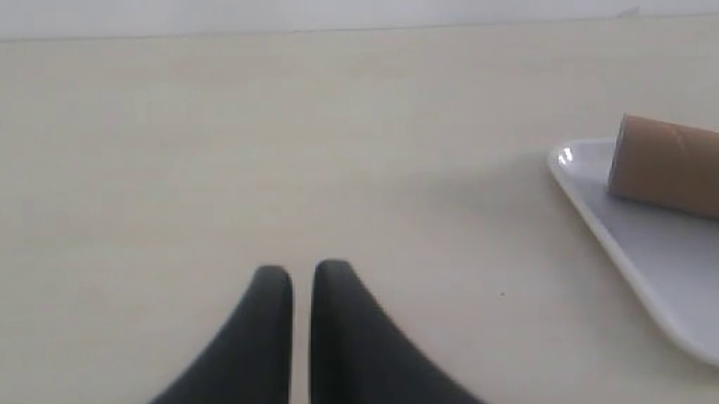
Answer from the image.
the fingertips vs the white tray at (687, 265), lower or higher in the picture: Lower
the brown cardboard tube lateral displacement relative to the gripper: Right by 9 in
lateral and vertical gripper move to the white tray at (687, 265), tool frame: Right by 8 in, down by 5 in
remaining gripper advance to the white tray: 9 in
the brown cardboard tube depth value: 16 in
